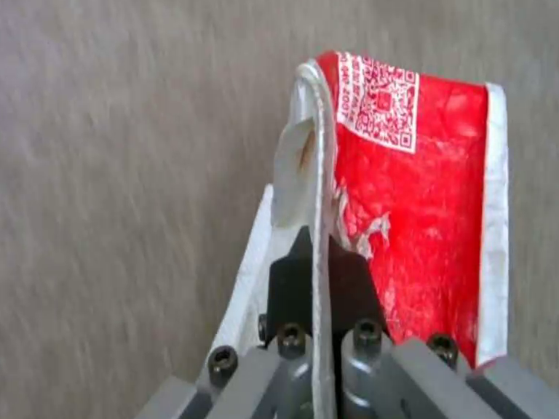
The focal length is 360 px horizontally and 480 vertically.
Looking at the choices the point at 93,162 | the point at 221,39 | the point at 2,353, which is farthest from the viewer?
the point at 221,39

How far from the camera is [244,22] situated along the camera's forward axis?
0.657 feet

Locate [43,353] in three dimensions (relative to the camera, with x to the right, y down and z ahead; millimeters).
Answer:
(-80, 37, 123)

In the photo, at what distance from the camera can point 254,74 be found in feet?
0.612

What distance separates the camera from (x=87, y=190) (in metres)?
0.147

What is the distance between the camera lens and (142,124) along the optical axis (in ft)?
0.536

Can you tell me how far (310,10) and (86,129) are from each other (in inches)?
5.24

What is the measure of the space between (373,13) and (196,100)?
0.123 m

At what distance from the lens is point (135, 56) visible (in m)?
0.177

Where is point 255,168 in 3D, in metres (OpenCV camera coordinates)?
(-0.011, -0.014, 0.165)

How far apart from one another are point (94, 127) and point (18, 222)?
4.2 cm

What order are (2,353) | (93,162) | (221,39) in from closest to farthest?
(2,353) → (93,162) → (221,39)

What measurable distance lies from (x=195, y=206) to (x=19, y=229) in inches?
2.57

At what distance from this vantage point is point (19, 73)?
0.532ft

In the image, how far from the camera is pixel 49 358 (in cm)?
12.3

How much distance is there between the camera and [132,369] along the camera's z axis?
4.94 inches

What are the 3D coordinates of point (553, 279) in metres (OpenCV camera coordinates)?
(0.134, 0.026, 0.171)

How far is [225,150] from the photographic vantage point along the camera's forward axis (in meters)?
0.166

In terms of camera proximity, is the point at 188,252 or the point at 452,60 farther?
the point at 452,60

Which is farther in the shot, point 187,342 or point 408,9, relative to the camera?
point 408,9

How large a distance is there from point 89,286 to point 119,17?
0.360 feet

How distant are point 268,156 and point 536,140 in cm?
16.1

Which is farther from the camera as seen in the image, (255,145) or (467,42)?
(467,42)
